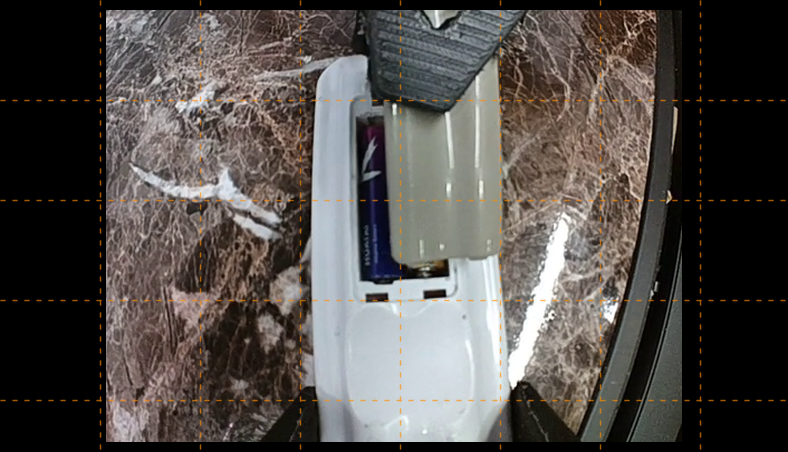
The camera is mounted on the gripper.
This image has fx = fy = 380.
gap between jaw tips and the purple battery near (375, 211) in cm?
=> Close to 5.3 centimeters.
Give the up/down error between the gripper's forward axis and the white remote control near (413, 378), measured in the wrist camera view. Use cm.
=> It's 1.7 centimeters up.
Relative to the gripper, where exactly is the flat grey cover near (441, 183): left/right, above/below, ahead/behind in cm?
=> Move 0.4 centimeters right, 6.0 centimeters up and 0.7 centimeters forward.
